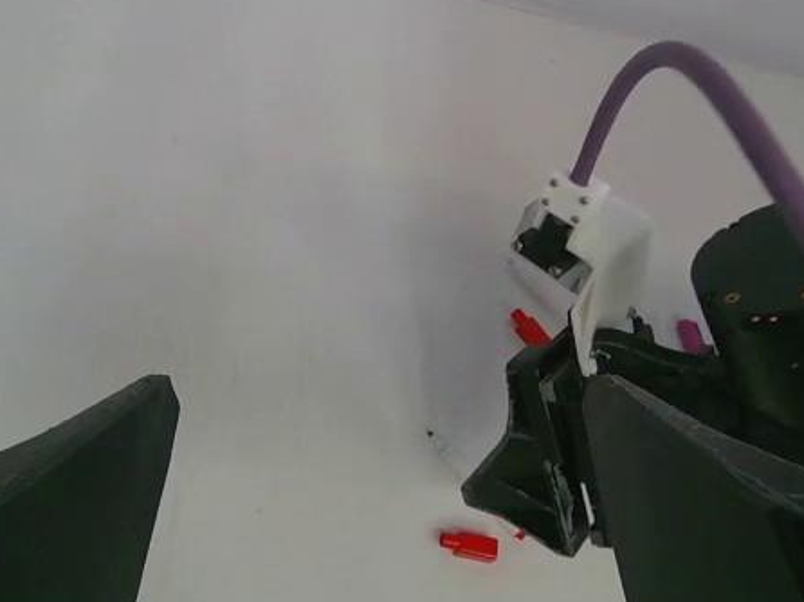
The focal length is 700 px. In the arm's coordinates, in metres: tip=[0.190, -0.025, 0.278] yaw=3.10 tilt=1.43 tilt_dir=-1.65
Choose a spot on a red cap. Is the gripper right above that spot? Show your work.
Red cap: pixel (475, 547)
Going straight down, the gripper lands at: (252, 598)
Gap right in the image: about 0.126 m
Gap up in the image: about 0.031 m
Image right, in the arm's axes = (cos(yaw), sin(yaw)) = (cos(3.10), sin(3.10)) = (-0.999, 0.042)
Image up, in the arm's axes = (-sin(yaw), cos(yaw)) = (-0.042, -0.999)
Move = gap right * image right + gap up * image up = 0.126 * (-0.999, 0.042) + 0.031 * (-0.042, -0.999) = (-0.127, -0.026) m
Target = tip + move = (0.190, -0.025) + (-0.127, -0.026) = (0.063, -0.051) m
Length of the move = sqrt((-0.127)^2 + (-0.026)^2) = 0.130 m
Lined up (within 0.02 m)? 0.130 >= 0.02, so no
